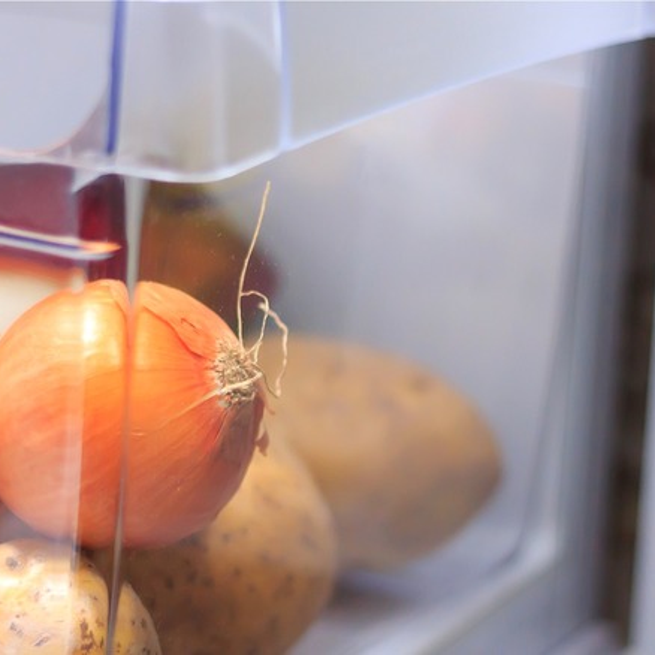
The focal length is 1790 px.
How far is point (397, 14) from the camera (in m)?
0.445
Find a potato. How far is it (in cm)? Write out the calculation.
Location: (383, 449)
Opposite edges: (272, 338), (458, 530)
Span in pixels = √((458 - 272)² + (530 - 338)²) = 267 px
Actual span ≈ 7.7 cm
Depth = focal length × actual span / span in pixels = 1790 × 7.7 / 267 = 51.6 cm
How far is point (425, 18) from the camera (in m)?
0.452
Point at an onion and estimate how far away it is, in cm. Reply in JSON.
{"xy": [96, 414], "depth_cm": 42.1}
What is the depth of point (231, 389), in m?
0.432
